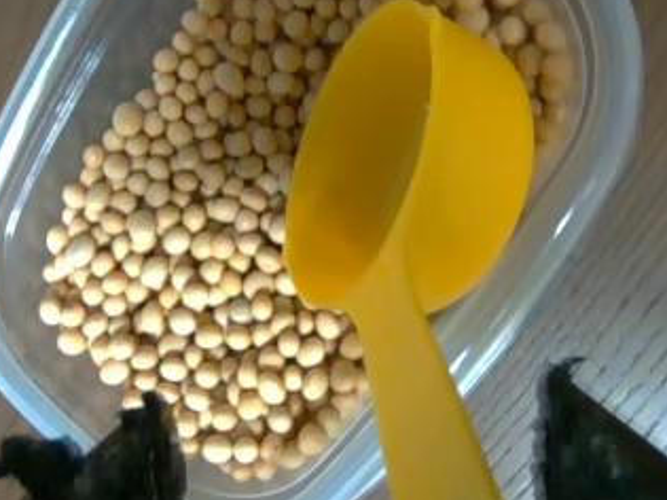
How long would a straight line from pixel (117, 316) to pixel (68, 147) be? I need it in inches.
Straight line: 1.8in.
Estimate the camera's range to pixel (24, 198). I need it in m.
0.171m, roughly.
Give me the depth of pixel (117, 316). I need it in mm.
Pixel (117, 316) sits about 178mm away.
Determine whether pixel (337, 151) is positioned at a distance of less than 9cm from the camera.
no
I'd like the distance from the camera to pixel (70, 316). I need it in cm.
It's 17.7cm away.
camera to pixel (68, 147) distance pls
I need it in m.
I'd estimate 0.172m.
